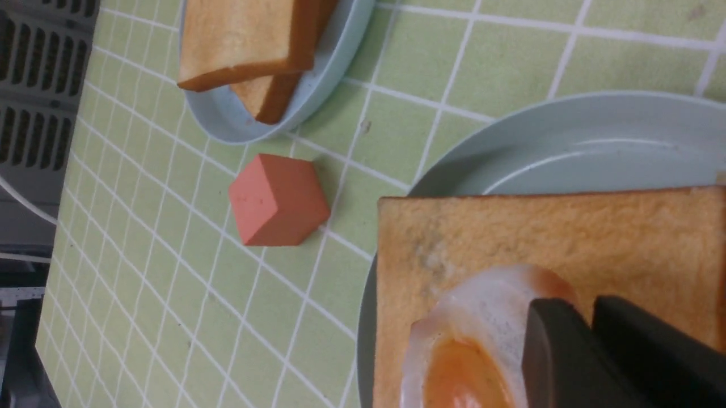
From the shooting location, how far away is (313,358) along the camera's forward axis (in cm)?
28.2

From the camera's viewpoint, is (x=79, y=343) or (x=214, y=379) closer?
(x=214, y=379)

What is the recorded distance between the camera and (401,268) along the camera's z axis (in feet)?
0.652

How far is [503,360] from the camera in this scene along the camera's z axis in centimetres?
13.1

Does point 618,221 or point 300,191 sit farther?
point 300,191

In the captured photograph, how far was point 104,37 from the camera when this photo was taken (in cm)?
55.1

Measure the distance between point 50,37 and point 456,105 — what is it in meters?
0.661

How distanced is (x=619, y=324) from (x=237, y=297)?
0.279 meters

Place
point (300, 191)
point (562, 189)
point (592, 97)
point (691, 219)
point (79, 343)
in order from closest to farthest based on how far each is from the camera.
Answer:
point (691, 219)
point (592, 97)
point (562, 189)
point (300, 191)
point (79, 343)

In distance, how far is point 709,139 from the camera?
0.152 meters

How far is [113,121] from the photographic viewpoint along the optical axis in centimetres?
51.3

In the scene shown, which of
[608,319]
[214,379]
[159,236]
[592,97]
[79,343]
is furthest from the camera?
[79,343]

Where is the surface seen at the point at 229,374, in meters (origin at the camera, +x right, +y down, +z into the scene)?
(-0.095, 0.106, 0.338)

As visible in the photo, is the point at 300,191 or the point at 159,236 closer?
the point at 300,191

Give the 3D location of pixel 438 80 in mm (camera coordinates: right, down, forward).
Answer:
(30, -62, 238)

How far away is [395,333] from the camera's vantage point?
19.9cm

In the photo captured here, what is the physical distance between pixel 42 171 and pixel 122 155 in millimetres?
336

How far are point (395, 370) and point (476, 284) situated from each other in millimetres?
70

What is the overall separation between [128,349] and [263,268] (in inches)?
8.20

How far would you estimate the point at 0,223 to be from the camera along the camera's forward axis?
2.251ft

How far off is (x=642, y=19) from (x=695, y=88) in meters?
0.032

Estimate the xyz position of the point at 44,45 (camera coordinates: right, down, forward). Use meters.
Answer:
(-0.430, -0.219, 0.672)

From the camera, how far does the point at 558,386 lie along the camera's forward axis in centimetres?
8.4
